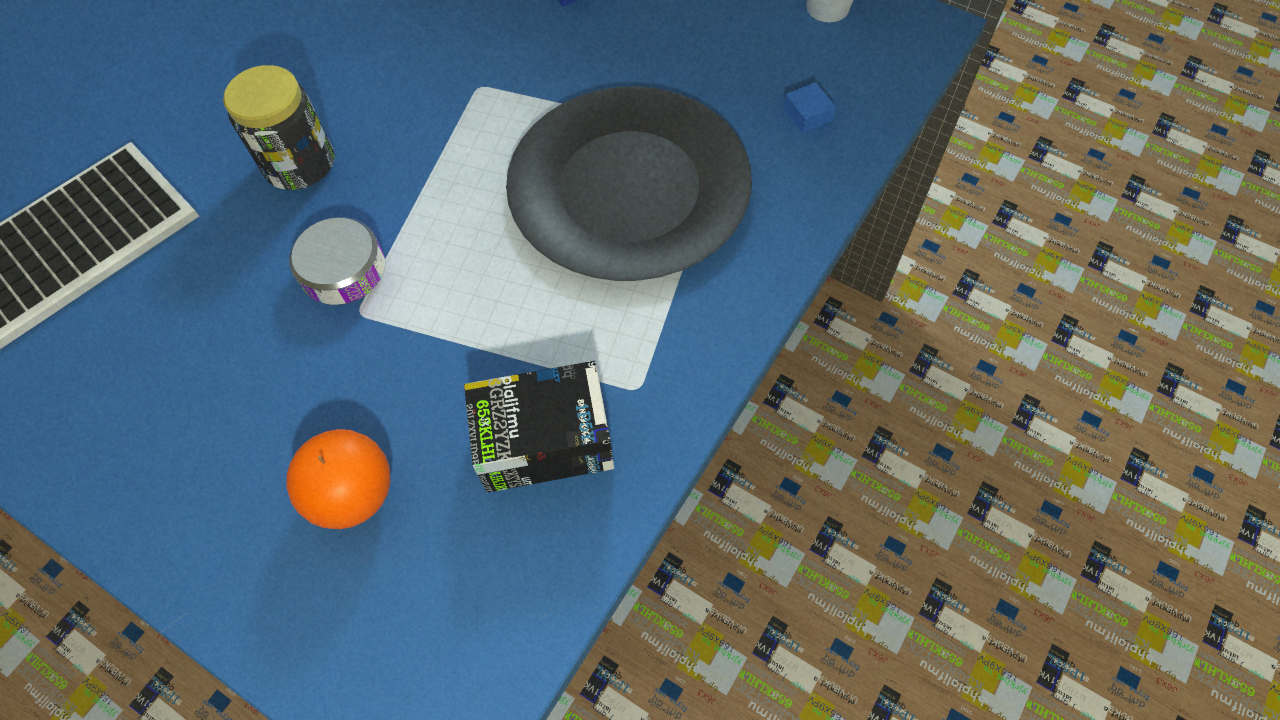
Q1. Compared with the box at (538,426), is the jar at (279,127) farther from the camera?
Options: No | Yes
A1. Yes

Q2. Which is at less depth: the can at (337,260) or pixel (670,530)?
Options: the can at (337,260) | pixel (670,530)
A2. the can at (337,260)

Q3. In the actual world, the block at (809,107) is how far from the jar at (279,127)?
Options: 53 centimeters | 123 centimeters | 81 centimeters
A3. 53 centimeters

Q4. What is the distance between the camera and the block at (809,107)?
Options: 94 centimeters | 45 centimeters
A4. 94 centimeters

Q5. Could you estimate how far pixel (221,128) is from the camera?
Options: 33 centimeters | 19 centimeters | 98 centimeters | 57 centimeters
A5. 98 centimeters

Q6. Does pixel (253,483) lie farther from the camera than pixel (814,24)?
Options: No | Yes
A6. No

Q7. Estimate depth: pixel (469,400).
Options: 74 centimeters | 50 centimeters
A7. 74 centimeters

